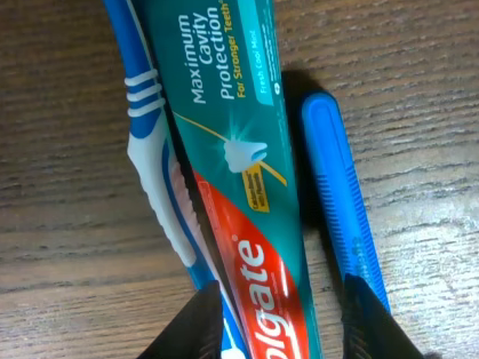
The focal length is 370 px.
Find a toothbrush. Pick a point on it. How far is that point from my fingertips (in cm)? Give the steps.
Where the fingertips would meet: pixel (267, 300), depth ≈ 9.5 cm
Toothbrush: pixel (326, 142), depth ≈ 9.2 cm
Forward = object depth − fingertip depth = 9.2 − 9.5 = -0.3 cm
Right of the fingertips ≈ 1.4 cm
Down from the fingertips ≈ -4.0 cm
Total distance = √(forward² + right² + down²) = √((-0.3)² + 1.4² + (-4.0)²) = 4.2 cm
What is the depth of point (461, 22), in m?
0.10
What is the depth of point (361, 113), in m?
0.10
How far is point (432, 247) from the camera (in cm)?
11.5
